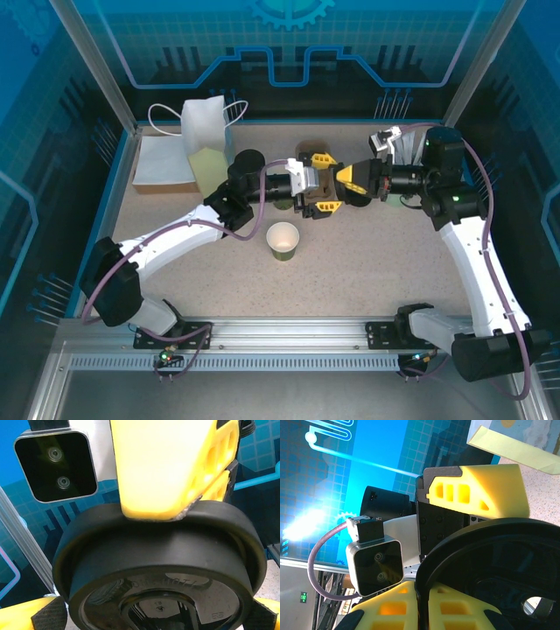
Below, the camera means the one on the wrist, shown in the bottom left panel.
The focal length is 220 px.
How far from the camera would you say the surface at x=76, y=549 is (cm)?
~7.3 centimeters

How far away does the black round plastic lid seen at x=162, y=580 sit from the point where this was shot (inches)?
~2.9 inches

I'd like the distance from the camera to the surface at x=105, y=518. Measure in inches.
~2.5 inches

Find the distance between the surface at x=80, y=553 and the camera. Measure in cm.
~7.3 centimeters

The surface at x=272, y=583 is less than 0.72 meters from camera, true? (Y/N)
Y

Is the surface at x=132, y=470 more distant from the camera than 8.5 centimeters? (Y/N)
N

